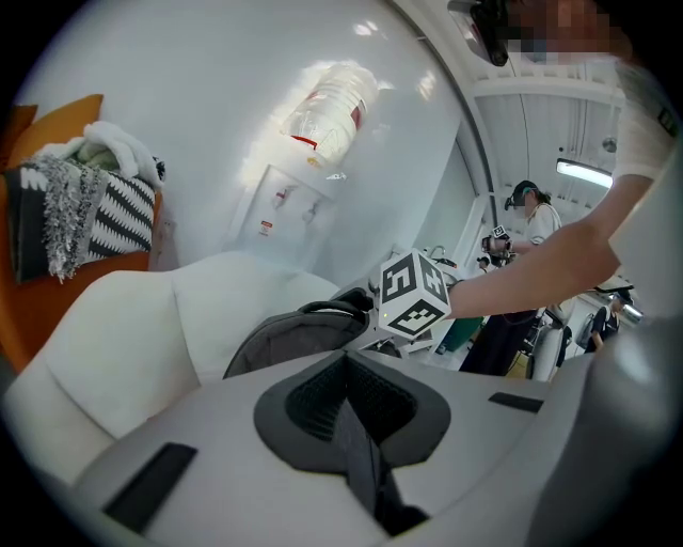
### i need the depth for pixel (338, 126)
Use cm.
44.4 centimeters

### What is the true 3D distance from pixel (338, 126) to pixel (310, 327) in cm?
62.3 centimeters

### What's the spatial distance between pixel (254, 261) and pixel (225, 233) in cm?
44.0 centimeters

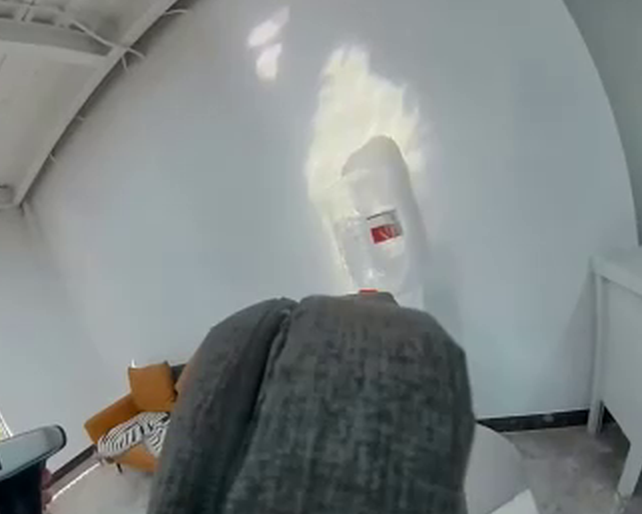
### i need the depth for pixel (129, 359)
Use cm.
207.2 centimeters

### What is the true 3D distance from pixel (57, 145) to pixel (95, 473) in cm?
278.6 centimeters

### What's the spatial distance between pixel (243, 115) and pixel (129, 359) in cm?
200.7 centimeters

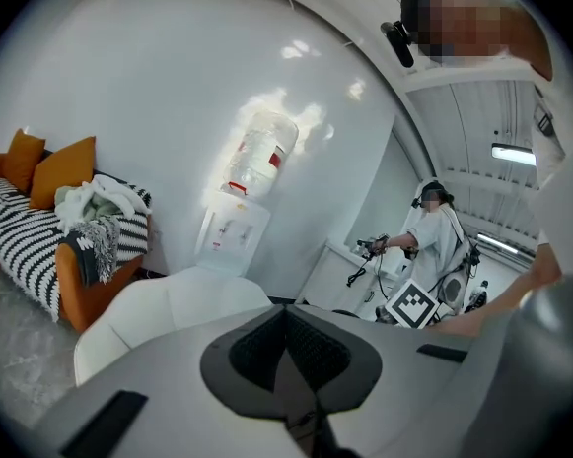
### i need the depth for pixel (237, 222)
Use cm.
69.0 centimeters

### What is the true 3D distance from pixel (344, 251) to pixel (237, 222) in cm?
87.2 centimeters

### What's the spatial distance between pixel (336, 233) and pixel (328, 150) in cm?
74.9 centimeters

